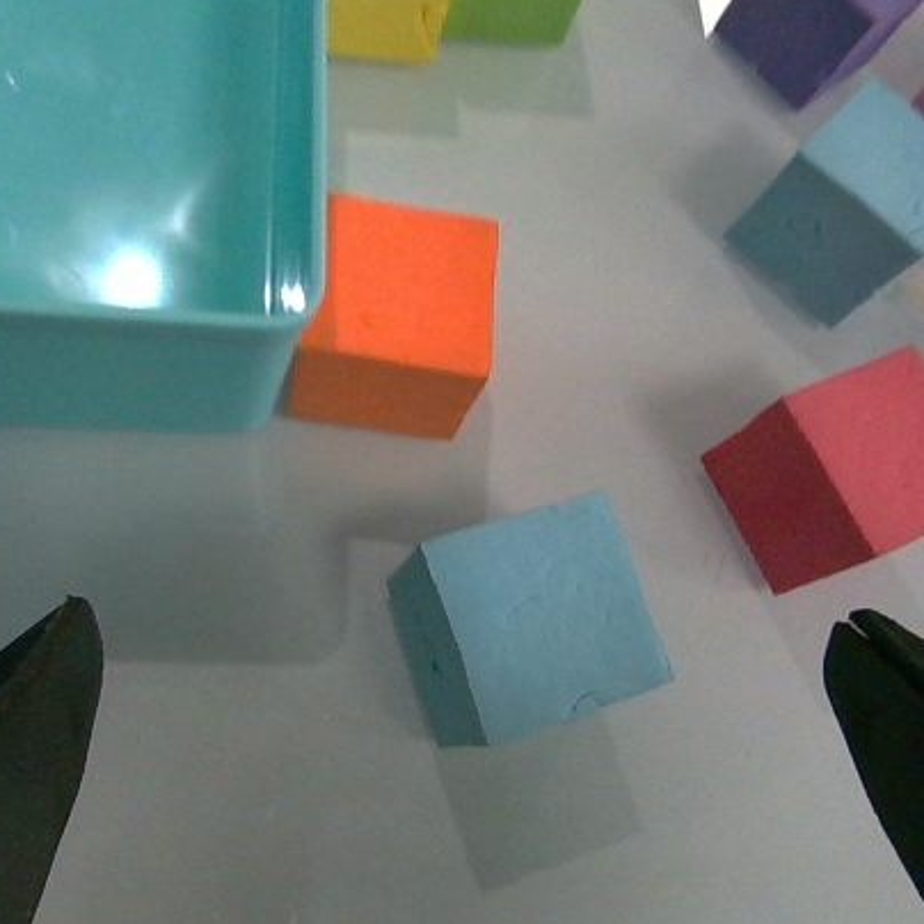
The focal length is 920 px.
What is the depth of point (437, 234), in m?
0.30
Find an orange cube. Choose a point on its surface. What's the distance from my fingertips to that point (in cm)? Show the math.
Where the fingertips would meet: pixel (453, 636), depth ≈ 10.2 cm
Orange cube: pixel (396, 316), depth ≈ 28.8 cm
Forward = object depth − fingertip depth = 28.8 − 10.2 = 18.6 cm
Right of the fingertips ≈ -0.2 cm
Down from the fingertips ≈ -6.1 cm
Total distance = √(forward² + right² + down²) = √(18.6² + (-0.2)² + (-6.1)²) = 19.6 cm
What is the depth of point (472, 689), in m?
0.25
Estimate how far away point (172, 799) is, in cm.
28.7
